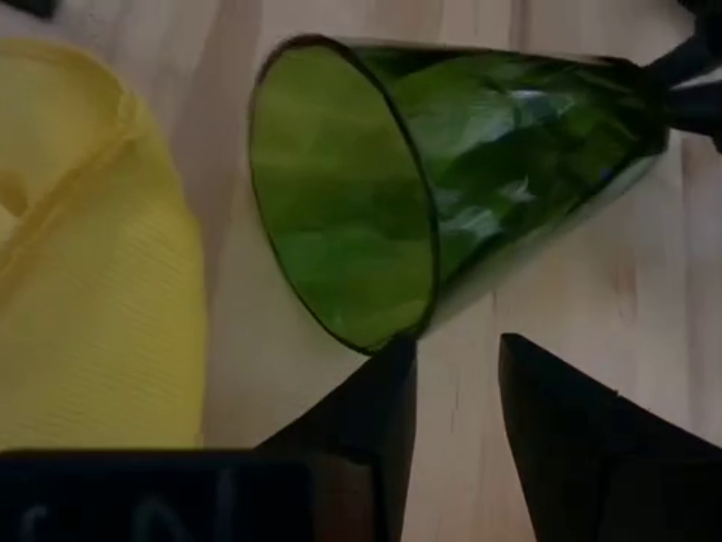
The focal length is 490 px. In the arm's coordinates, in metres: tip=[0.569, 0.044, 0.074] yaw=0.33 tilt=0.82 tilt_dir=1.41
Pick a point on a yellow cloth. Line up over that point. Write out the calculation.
Yellow cloth: pixel (74, 300)
Where the gripper would land: (353, 397)
Offset right in the image ~ -0.083 m
Offset up in the image ~ 0.015 m
Image right, in the arm's axes = (cos(yaw), sin(yaw)) = (cos(0.33), sin(0.33)) = (0.946, 0.324)
Image up, in the arm's axes = (-sin(yaw), cos(yaw)) = (-0.324, 0.946)
Move = offset right * image right + offset up * image up = -0.083 * (0.946, 0.324) + 0.015 * (-0.324, 0.946) = (-0.083, -0.013) m
Goal = tip + move = (0.569, 0.044) + (-0.083, -0.013) = (0.486, 0.031) m
Distance to move = sqrt((-0.083)**2 + (-0.013)**2) = 0.084 m
Lined up already (within 0.02 m)? 0.084 >= 0.02, so no
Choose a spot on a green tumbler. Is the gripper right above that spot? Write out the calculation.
Green tumbler: pixel (435, 152)
Where the gripper would land: (353, 397)
Offset right in the image ~ -0.011 m (measured parallel to the ground, though from here the point appears right of the landing spot)
Offset up in the image ~ 0.047 m
Image right, in the arm's axes = (cos(yaw), sin(yaw)) = (cos(0.33), sin(0.33)) = (0.946, 0.324)
Image up, in the arm's axes = (-sin(yaw), cos(yaw)) = (-0.324, 0.946)
Move = offset right * image right + offset up * image up = -0.011 * (0.946, 0.324) + 0.047 * (-0.324, 0.946) = (-0.026, 0.041) m
Goal = tip + move = (0.569, 0.044) + (-0.026, 0.041) = (0.543, 0.085) m
Distance to move = sqrt((-0.026)**2 + 0.041**2) = 0.049 m
Lined up (within 0.02 m)? 0.049 >= 0.02, so no
